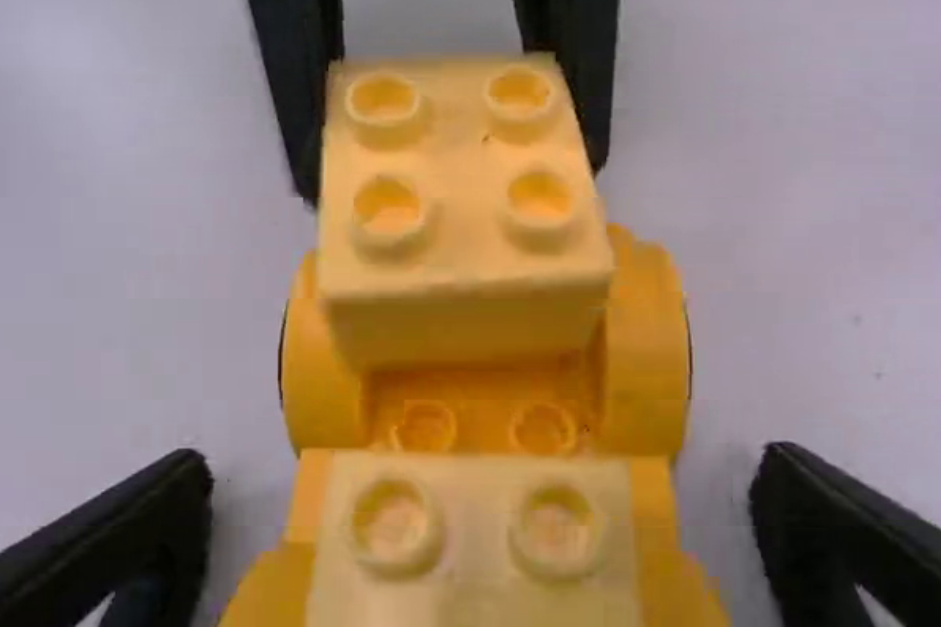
* **Own-frame vertical fingertip shift toward the yellow block at [464, 247]:** Up
